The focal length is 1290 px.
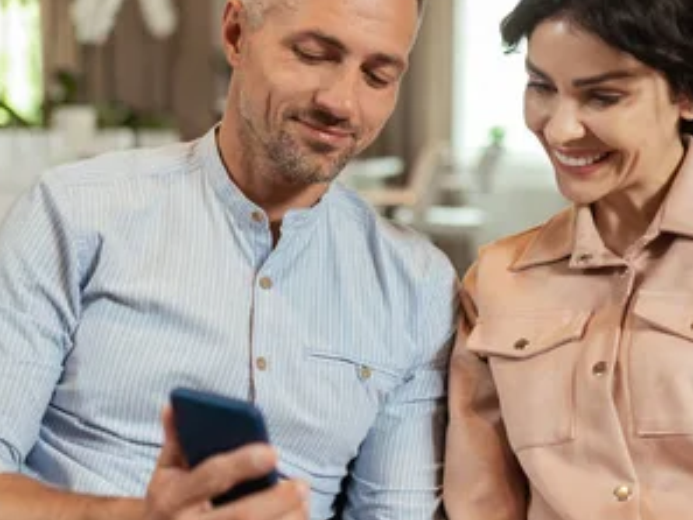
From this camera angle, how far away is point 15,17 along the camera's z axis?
10.3 meters

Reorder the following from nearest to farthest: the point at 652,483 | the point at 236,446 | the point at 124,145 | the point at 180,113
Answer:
1. the point at 236,446
2. the point at 652,483
3. the point at 124,145
4. the point at 180,113

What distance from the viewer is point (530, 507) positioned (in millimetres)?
1406

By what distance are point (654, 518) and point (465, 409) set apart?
0.26m

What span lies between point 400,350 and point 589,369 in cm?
25

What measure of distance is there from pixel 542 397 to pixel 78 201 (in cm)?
57

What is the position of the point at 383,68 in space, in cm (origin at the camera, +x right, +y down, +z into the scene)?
(4, -22, 148)

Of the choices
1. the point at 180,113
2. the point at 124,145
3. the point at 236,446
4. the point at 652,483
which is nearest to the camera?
the point at 236,446

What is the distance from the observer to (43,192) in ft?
4.85

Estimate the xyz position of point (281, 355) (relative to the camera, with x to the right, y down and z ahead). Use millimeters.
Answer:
(-74, 109, 1461)

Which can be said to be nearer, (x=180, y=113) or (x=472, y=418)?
(x=472, y=418)

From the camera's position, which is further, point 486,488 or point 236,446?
point 486,488

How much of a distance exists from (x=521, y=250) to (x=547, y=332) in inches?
5.4

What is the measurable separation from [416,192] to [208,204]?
5266mm

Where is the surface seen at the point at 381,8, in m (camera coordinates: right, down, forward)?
(0.04, -0.28, 1.45)

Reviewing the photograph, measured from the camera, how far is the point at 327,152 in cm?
145

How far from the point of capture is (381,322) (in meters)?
1.51

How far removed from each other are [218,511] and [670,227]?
61 centimetres

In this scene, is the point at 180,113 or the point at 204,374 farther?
the point at 180,113

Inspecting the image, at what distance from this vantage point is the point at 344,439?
4.87 ft

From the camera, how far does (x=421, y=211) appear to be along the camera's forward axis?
6995mm

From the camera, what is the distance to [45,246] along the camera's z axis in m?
1.45

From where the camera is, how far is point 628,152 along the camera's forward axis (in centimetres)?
137
